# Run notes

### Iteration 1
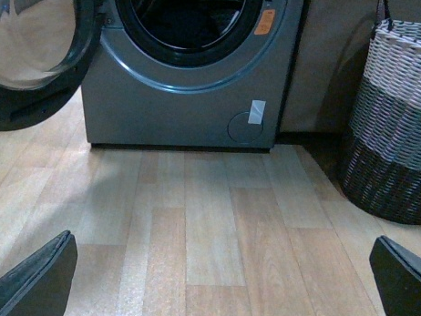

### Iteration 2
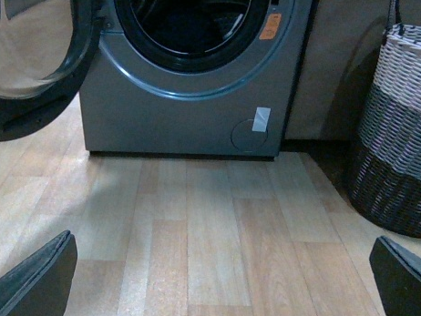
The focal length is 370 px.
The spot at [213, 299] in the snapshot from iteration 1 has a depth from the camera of 72 cm.
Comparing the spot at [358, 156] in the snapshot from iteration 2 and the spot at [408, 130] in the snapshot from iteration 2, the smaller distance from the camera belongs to the spot at [408, 130] in the snapshot from iteration 2.
